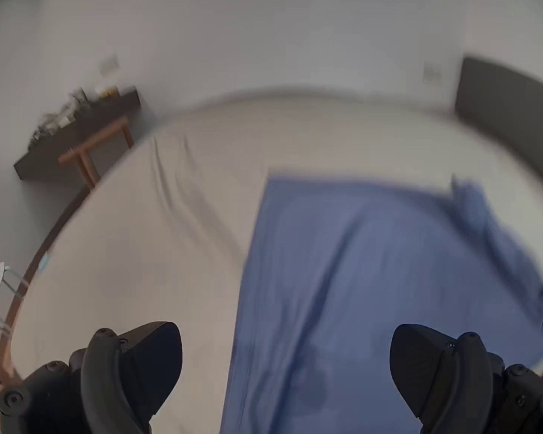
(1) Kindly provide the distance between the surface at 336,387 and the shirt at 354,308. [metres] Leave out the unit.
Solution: 0.107
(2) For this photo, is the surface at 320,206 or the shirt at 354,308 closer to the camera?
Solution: shirt at 354,308
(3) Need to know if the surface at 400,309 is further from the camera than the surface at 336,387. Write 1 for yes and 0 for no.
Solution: 1
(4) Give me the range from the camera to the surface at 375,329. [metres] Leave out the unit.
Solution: 0.225
